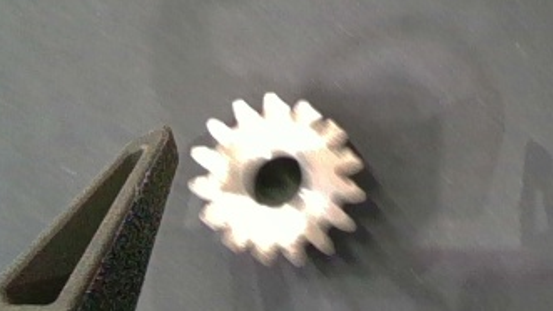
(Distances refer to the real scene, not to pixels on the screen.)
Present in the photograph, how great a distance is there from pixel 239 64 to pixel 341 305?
0.080 m

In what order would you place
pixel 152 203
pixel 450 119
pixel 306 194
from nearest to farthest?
1. pixel 152 203
2. pixel 306 194
3. pixel 450 119

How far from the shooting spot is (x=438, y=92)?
15.9cm

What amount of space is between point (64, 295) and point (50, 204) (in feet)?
0.315

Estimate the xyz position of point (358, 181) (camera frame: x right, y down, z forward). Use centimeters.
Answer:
(2.5, 0.8, 16.3)

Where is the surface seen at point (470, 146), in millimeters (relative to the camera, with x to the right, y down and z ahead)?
(59, -3, 160)

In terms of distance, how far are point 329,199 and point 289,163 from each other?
0.018 m

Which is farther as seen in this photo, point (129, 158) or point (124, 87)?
point (124, 87)

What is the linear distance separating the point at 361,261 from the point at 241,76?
6.7 centimetres

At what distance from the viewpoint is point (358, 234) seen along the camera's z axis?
0.165 meters

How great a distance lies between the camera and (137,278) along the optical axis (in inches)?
4.15

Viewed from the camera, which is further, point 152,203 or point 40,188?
point 40,188

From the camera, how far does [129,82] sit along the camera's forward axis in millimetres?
165

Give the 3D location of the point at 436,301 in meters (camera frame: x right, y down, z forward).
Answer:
(0.051, 0.046, 0.165)

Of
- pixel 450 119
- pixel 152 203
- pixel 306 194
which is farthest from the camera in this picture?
pixel 450 119

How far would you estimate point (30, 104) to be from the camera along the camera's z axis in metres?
0.167

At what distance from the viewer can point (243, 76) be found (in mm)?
162

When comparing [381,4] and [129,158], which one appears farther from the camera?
[381,4]

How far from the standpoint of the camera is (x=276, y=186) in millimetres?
148

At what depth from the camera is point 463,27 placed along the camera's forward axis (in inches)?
6.18

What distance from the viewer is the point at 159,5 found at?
162mm

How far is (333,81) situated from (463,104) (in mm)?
40
